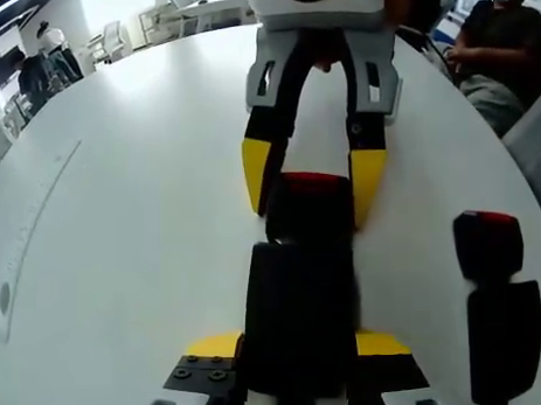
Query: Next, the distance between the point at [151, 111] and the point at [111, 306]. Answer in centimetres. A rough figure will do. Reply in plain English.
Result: Taking depth into account, the point at [151, 111] and the point at [111, 306] are 24 cm apart.
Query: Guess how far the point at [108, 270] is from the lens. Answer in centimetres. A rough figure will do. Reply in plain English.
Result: The point at [108, 270] is at a depth of 16 cm.
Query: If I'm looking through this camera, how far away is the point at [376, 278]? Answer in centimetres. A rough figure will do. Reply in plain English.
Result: The point at [376, 278] lies at roughly 13 cm from the camera.
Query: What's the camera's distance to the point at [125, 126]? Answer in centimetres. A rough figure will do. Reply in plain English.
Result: The point at [125, 126] is at a depth of 27 cm.
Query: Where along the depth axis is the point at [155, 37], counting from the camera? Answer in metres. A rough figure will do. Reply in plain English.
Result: Relative to the camera, the point at [155, 37] sits at a depth of 3.03 m.
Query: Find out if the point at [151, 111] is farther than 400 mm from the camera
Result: no
